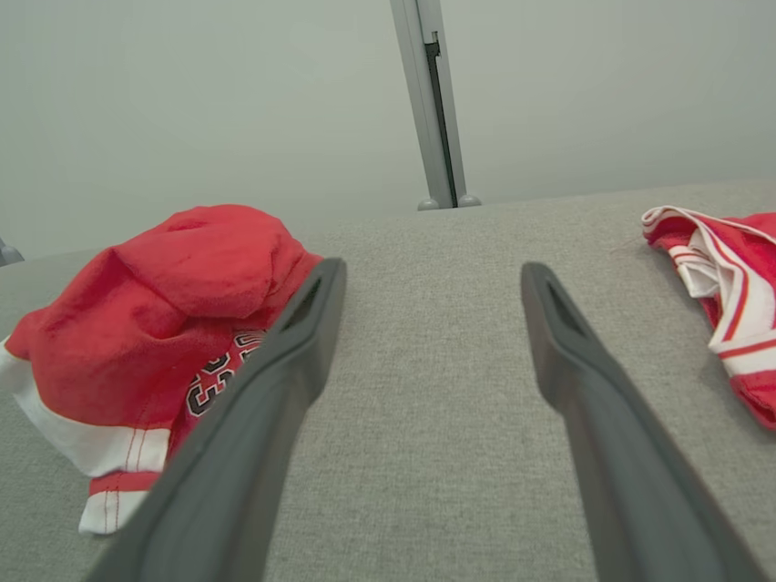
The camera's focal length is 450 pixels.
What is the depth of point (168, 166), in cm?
79.1
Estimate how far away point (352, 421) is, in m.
0.236
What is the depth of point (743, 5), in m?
0.551
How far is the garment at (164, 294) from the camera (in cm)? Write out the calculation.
True size ≈ 16.3 cm
Opposite edges: (52, 444), (231, 205)
Size in the image = √((231 - 52)² + (444 - 205)²) = 299 px
Distance = focal length × true size / size in the image = 450 × 16.3 / 299 = 24.5 cm
